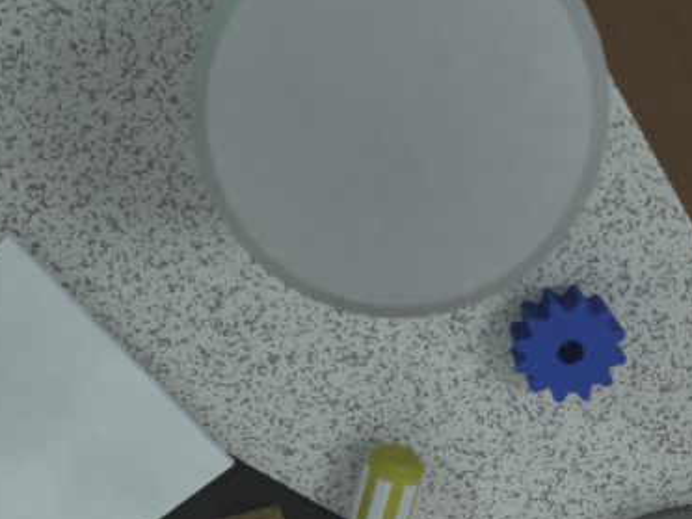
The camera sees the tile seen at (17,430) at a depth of 0.28 meters.
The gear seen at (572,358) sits 0.25 meters from the camera.
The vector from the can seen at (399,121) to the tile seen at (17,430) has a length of 0.21 meters.
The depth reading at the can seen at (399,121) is 0.14 meters.
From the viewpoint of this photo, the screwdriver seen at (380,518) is 0.26 meters away.
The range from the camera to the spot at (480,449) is 0.28 meters.
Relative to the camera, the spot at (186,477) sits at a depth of 0.28 meters.
